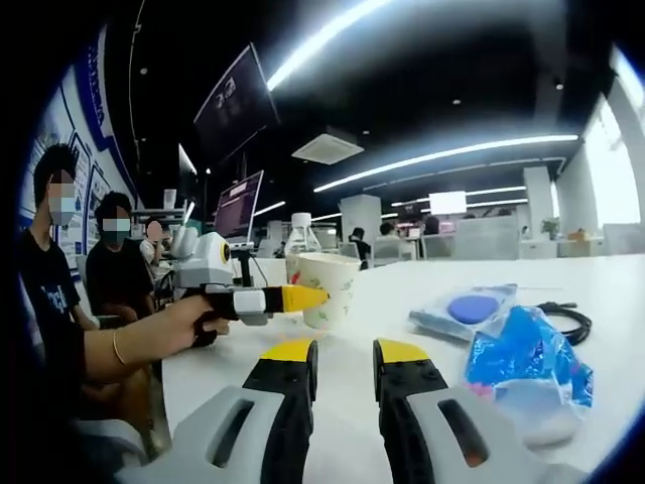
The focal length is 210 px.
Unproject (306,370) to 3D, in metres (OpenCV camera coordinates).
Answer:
(-0.015, 0.052, 0.076)

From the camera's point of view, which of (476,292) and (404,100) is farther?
(404,100)

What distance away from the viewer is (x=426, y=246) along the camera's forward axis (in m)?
2.487

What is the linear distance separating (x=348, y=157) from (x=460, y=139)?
2.240 meters

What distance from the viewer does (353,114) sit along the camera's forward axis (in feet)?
8.797

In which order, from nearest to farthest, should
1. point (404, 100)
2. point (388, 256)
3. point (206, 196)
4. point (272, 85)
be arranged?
point (206, 196), point (272, 85), point (404, 100), point (388, 256)

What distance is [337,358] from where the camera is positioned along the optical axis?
21.4 cm

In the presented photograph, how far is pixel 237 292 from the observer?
0.613 ft

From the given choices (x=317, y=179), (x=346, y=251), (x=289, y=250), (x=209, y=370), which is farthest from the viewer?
(x=317, y=179)

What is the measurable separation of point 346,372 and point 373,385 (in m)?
0.035

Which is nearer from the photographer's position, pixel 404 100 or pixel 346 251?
pixel 404 100

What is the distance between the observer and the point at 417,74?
174.6cm

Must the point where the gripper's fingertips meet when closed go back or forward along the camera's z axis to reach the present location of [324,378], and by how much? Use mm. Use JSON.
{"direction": "forward", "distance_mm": 46}

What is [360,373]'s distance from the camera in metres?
0.179

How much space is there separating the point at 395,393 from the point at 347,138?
3648 mm

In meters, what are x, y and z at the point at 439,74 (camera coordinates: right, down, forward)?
(1.100, -1.962, 1.671)

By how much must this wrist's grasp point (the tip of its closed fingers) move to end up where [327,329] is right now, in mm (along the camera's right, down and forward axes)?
(-31, 45, 113)

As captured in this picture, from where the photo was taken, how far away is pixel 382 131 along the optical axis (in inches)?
123.94

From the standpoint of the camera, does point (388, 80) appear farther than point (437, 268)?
Yes

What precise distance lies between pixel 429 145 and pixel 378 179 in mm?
1822

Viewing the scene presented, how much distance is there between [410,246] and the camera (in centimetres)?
339.4

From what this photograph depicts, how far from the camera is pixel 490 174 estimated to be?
4.159 metres

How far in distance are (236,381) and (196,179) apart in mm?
1733

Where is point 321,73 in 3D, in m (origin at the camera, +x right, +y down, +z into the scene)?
(-0.244, -1.927, 1.810)

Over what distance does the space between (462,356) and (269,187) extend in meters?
5.554

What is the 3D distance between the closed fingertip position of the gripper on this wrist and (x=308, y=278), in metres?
0.114

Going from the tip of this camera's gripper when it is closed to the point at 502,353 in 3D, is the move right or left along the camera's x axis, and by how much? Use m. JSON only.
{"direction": "right", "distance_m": 0.108}
